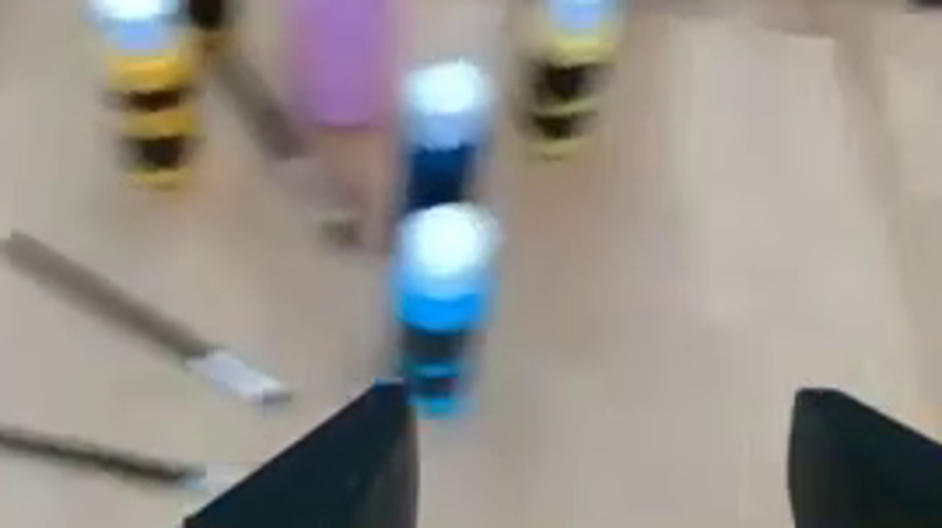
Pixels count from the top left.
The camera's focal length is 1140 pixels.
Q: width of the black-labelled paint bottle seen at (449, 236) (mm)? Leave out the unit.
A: 32
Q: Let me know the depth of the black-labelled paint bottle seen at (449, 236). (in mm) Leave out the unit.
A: 383
